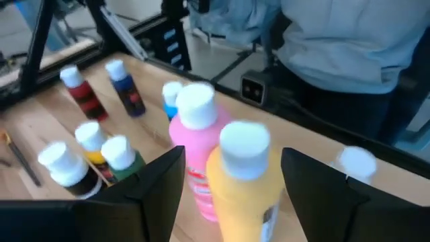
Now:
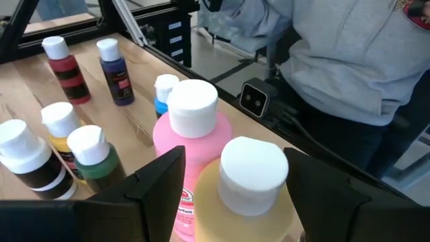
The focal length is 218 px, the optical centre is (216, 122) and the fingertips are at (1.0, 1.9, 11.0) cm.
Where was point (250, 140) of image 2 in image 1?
[242, 123]
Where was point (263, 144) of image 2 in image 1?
[251, 124]
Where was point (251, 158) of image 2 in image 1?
[245, 134]
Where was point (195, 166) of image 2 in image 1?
[205, 151]
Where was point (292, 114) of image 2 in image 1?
[289, 96]
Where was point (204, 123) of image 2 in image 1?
[208, 116]
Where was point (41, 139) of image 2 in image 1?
[78, 156]
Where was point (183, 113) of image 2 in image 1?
[190, 112]
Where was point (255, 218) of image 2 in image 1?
[254, 181]
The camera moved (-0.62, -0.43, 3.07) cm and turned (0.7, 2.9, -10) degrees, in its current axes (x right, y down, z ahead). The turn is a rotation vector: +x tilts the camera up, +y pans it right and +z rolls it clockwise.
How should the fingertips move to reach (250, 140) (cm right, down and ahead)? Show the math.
Same point in image 1: (242, 123)
Lens distortion: small
Corrected for the turn = (242, 123) rotated by (-0.7, -2.9, 10) degrees = (230, 129)
Parallax in x = 230 - 250 = -20 px
Pixels from centre = 230 - 216 = 14 px
Depth = (focal length * move right - pixels from centre * move ahead) / parallax = (218 * (-0.62) - 14 * 3.07) / (-20) = (-135.16 - 42.98) / (-20) = -178.14 / (-20) = 8.9 cm
Right of the camera = (x - centre x) * depth / focal length = (250 - 216) * 8.9 / 218 = 1.4 cm
Down from the camera = (y - centre y) * depth / focal length = (140 - 122) * 8.9 / 218 = 0.7 cm
From the fingertips = (right, down, depth) - fingertips = (1.4, 0.7, 8.9) - (1.0, 1.9, 11.0) = (0.4, -1.2, -2.1) cm
Is that point where the fingertips would close? no
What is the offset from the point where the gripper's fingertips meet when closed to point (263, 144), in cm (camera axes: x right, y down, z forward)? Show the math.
Same point in image 1: (251, 124)
Lens distortion: small
Corrected for the turn = (251, 124) rotated by (-0.7, -2.9, 10) degrees = (239, 132)
Parallax in x = 239 - 263 = -24 px
Pixels from centre = 239 - 216 = 23 px
Depth = (focal length * move right - pixels from centre * move ahead) / parallax = (218 * (-0.62) - 23 * 3.07) / (-24) = (-135.16 - 70.61) / (-24) = -205.77 / (-24) = 8.6 cm
Right of the camera = (x - centre x) * depth / focal length = (263 - 216) * 8.6 / 218 = 1.9 cm
Down from the camera = (y - centre y) * depth / focal length = (144 - 122) * 8.6 / 218 = 0.9 cm
From the fingertips = (right, down, depth) - fingertips = (1.9, 0.9, 8.6) - (1.0, 1.9, 11.0) = (0.9, -1.0, -2.4) cm
Is that point where the fingertips would close? no
